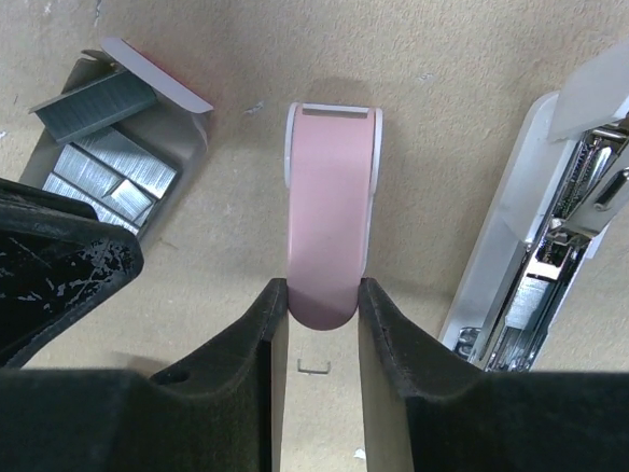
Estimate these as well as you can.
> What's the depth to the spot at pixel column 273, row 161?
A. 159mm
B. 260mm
A
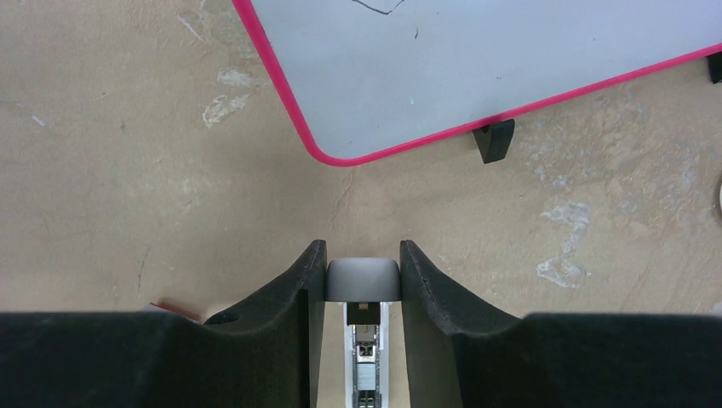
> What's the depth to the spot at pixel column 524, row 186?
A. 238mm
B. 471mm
A
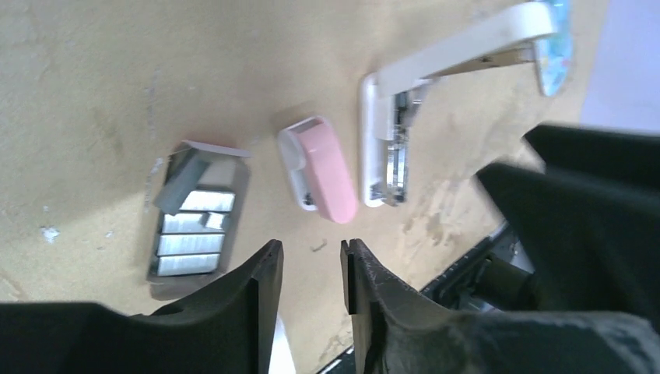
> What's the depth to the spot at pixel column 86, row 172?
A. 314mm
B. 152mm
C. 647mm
B
